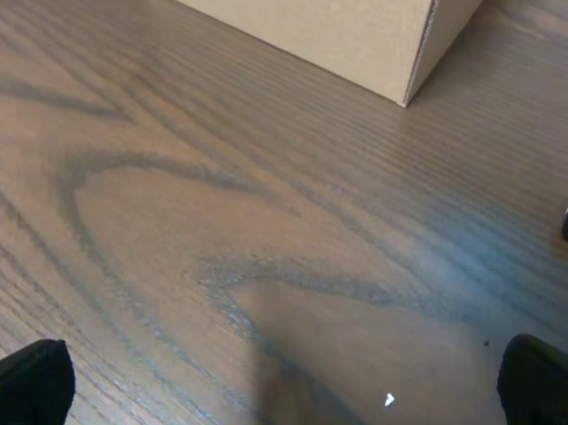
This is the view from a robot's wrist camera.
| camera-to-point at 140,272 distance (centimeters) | 20.2 |
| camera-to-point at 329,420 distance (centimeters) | 17.2 |
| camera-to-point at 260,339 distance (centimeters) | 18.6 |
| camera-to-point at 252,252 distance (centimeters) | 20.5 |
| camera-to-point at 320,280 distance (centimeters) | 19.8 |
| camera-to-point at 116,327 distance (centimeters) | 19.0 |
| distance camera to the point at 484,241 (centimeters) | 20.4 |
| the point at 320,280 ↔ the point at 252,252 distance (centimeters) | 3.2 |
